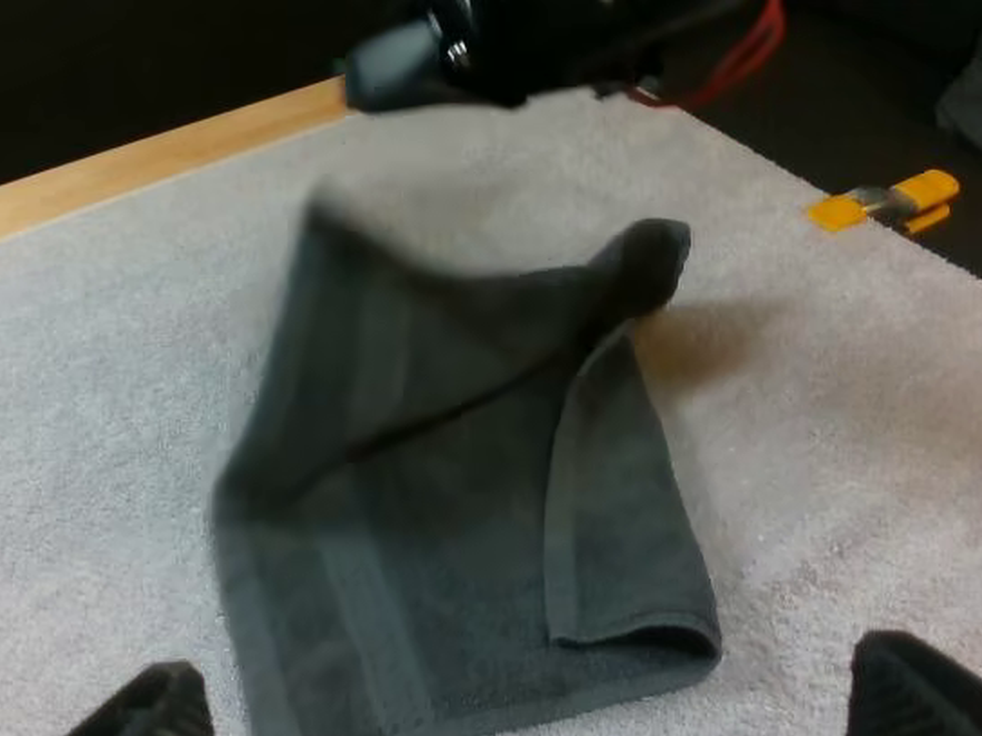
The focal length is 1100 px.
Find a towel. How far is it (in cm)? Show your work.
Location: (427, 527)
Endpoints: (213, 505), (671, 469)
Apparent size = √((671 − 213)² + (505 − 469)²) = 459 px
Real size ≈ 21.5 cm
Distance from the camera = focal length × real size / apparent size = 1100 × 21.5 / 459 = 51.5 cm
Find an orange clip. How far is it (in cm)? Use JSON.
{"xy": [885, 199], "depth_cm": 73.3}
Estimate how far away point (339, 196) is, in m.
0.664
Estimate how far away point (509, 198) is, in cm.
67.6
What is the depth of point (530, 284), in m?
0.603
